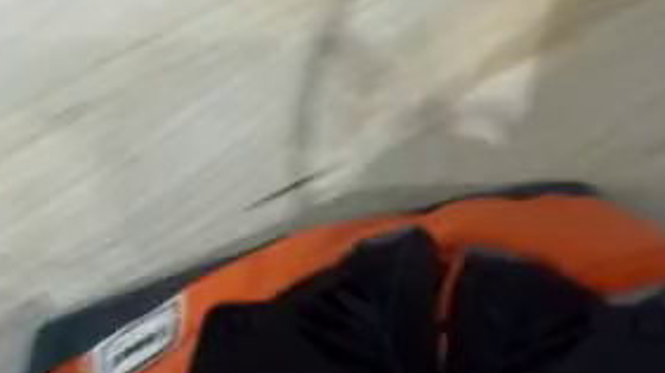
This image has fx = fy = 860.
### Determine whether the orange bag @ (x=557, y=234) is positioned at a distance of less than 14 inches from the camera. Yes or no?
Yes.

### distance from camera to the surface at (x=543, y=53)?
10.8 inches, roughly.

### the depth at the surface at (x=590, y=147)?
It's 10.8 inches away.

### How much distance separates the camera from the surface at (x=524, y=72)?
Approximately 10.9 inches.

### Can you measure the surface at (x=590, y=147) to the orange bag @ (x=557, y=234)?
About 2.1 inches, straight-line.

